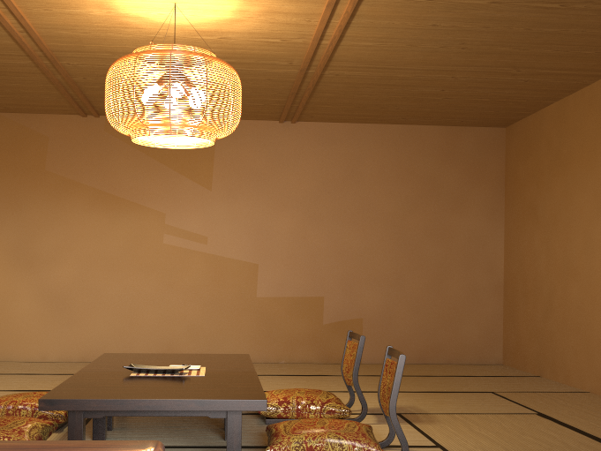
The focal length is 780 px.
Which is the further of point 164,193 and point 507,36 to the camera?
point 164,193

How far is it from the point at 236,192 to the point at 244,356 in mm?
3073

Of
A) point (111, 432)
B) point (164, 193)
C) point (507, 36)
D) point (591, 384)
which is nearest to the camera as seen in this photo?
point (111, 432)

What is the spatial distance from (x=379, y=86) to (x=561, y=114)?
1706 millimetres

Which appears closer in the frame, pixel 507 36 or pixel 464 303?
pixel 507 36

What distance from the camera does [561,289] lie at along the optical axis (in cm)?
691

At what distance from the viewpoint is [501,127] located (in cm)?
839

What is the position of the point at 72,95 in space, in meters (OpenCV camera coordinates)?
(-2.06, -1.17, 7.08)

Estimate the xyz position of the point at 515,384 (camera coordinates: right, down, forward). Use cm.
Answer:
(185, 137, 671)

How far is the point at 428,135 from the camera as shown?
27.3 feet

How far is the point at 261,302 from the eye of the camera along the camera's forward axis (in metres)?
8.01

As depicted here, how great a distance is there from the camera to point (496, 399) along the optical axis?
19.2 ft

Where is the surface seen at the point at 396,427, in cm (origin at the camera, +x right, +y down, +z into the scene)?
(45, 95, 364)

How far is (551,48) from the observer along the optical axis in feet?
18.2

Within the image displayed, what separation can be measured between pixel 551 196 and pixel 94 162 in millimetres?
4435

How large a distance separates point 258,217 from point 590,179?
3.24m

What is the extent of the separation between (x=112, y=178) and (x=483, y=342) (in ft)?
13.8

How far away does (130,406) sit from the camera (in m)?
3.36

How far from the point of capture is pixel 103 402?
132 inches

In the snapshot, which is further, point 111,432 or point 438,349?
point 438,349

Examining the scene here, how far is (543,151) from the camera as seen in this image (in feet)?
24.3

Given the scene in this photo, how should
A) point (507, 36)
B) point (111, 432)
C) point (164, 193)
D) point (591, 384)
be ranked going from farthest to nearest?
1. point (164, 193)
2. point (591, 384)
3. point (507, 36)
4. point (111, 432)

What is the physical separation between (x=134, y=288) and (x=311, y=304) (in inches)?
71.4
